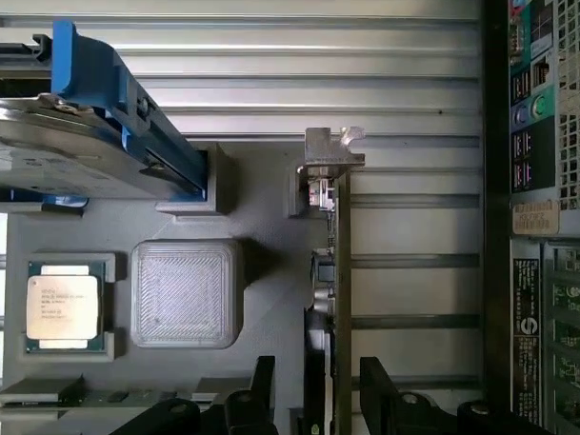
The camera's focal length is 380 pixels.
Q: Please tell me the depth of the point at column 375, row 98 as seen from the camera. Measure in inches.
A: 9.9 inches.
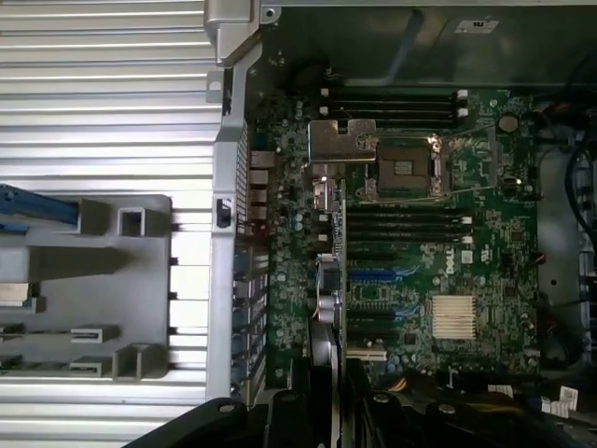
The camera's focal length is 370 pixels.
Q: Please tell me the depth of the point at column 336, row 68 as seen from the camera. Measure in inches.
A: 14.8 inches.
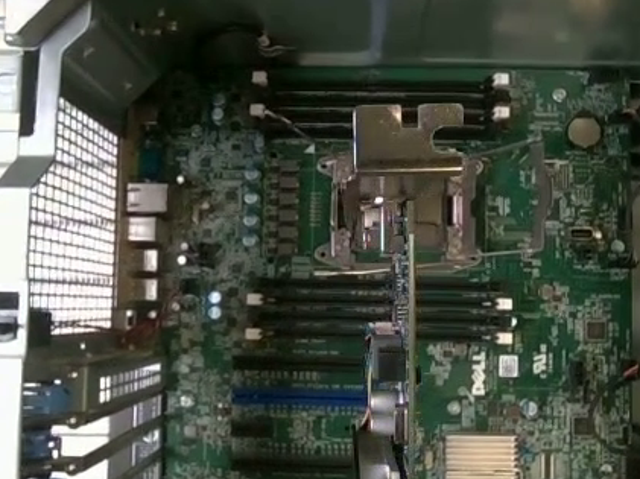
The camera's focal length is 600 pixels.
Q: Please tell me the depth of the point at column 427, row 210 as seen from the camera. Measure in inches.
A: 14.6 inches.
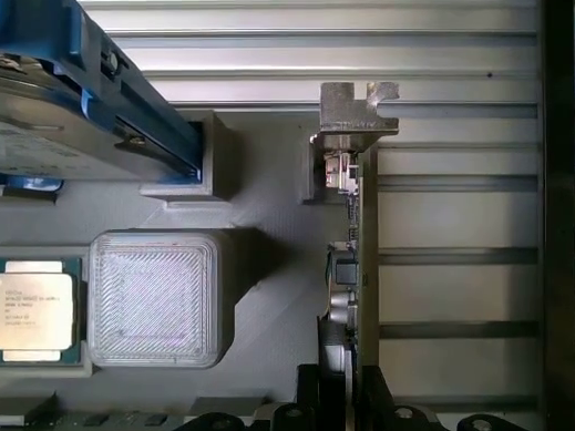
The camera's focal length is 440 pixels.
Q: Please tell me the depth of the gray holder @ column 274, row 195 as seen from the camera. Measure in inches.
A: 9.1 inches.
